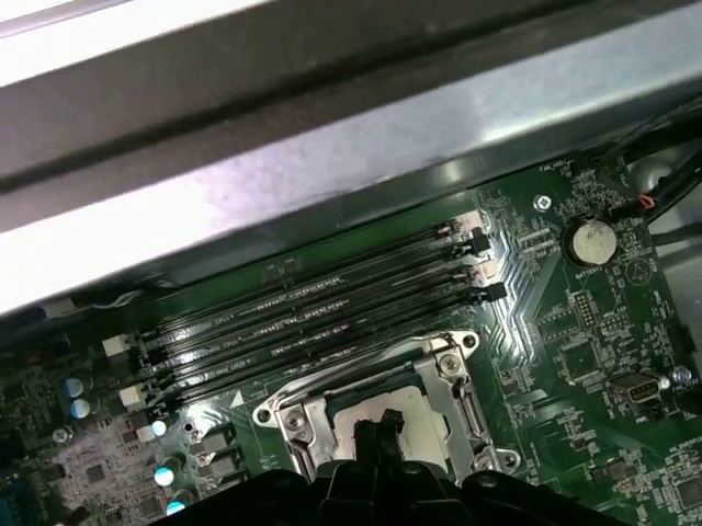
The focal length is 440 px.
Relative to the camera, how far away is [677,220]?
21.5 cm

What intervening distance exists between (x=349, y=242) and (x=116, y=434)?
0.424 feet

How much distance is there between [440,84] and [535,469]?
0.660ft

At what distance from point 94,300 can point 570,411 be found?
203 millimetres

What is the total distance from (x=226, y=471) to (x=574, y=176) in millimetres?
200

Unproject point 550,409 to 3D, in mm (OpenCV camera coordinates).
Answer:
(90, 63, 194)

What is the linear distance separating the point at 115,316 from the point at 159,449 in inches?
2.38

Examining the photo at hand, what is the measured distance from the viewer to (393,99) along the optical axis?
40 mm

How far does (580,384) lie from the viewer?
0.640ft

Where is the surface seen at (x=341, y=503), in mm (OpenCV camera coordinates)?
(-2, 46, 85)

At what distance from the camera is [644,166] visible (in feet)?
0.701

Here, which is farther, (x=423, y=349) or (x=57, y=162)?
(x=423, y=349)

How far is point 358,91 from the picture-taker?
0.131 ft

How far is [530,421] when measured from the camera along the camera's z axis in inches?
7.61

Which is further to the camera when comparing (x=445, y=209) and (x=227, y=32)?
(x=445, y=209)

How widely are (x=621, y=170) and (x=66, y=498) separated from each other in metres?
0.284

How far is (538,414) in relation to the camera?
7.62 inches

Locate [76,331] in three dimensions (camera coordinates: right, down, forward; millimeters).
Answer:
(-117, 27, 185)

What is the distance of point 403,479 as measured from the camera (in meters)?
0.102

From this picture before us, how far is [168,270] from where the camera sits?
0.545 feet

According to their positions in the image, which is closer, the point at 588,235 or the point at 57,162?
the point at 57,162
